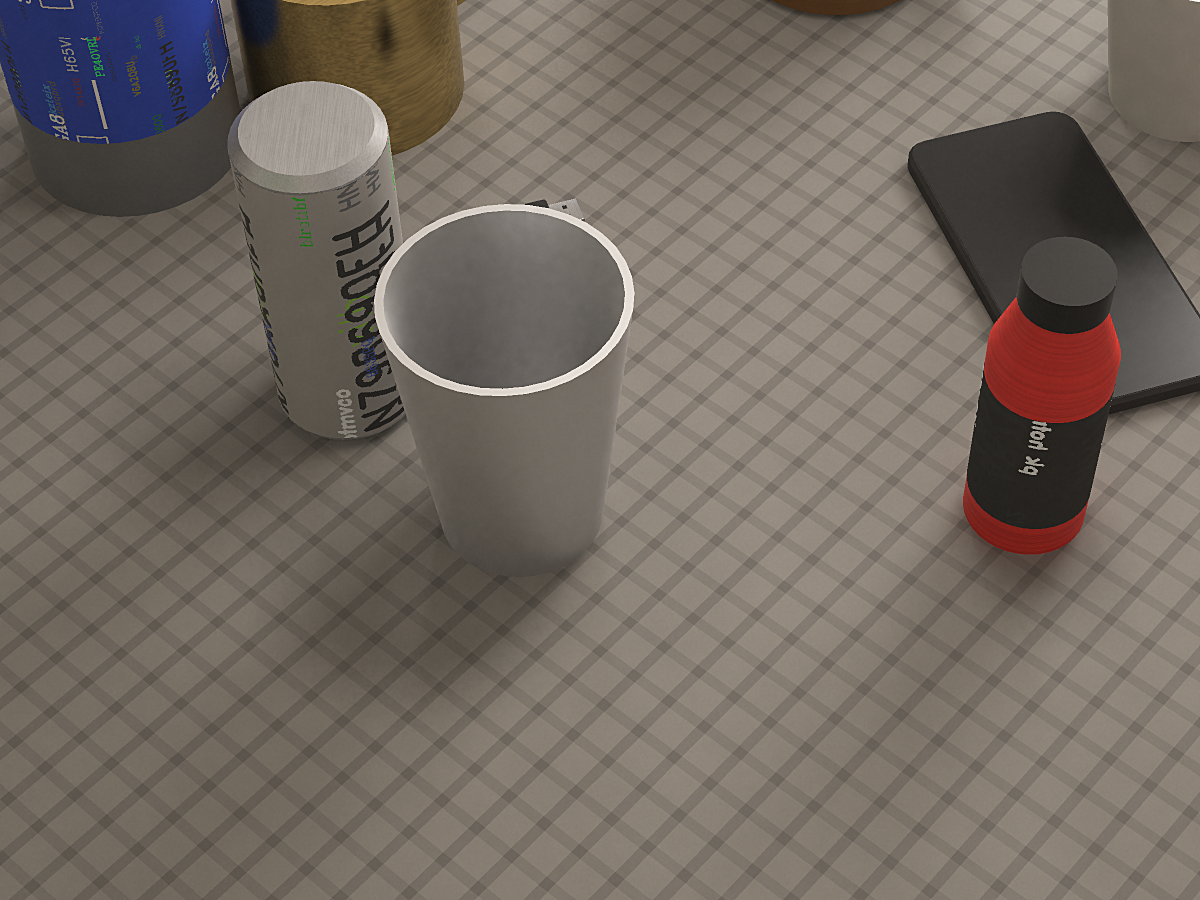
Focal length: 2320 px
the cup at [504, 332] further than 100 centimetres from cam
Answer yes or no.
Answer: no
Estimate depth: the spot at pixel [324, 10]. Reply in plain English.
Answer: Looking through the camera, the spot at pixel [324, 10] is about 88.1 centimetres away.
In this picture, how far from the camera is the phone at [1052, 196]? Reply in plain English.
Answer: The depth of the phone at [1052, 196] is 91.0 centimetres.
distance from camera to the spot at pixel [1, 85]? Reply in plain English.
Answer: The spot at pixel [1, 85] has a depth from the camera of 97.8 centimetres.
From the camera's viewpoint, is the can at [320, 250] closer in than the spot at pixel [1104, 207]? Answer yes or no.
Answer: yes
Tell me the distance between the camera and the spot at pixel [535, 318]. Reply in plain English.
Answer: By my estimate, the spot at pixel [535, 318] is 79.7 centimetres from the camera.
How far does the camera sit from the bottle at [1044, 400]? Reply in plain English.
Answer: The camera sees the bottle at [1044, 400] at a depth of 74.7 centimetres.
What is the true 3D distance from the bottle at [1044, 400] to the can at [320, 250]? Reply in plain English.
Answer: The real-world distance between the bottle at [1044, 400] and the can at [320, 250] is approximately 24.2 centimetres.
